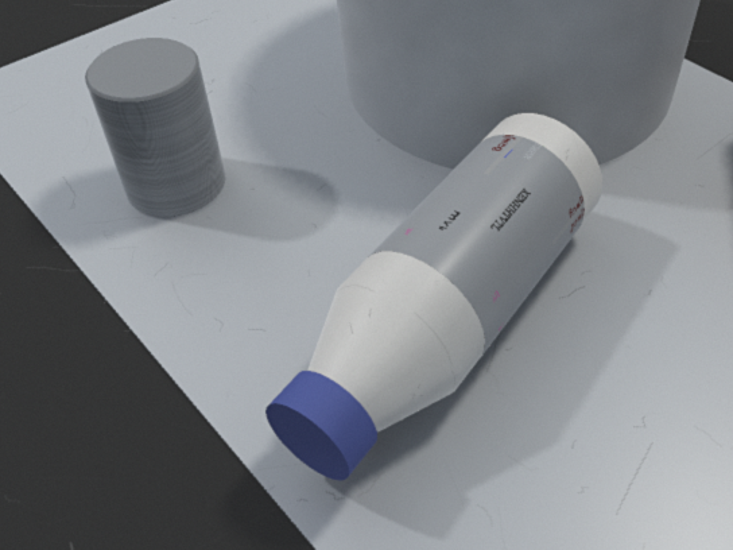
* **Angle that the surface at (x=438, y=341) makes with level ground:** 53 degrees
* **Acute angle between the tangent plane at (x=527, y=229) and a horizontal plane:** 47 degrees
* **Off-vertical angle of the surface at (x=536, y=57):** 1 degree
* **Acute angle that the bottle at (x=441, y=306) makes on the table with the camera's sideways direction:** 53 degrees
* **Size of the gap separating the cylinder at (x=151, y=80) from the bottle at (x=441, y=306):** 8.9 cm
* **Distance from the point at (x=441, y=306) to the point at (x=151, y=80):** 13.9 cm
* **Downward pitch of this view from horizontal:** 48 degrees
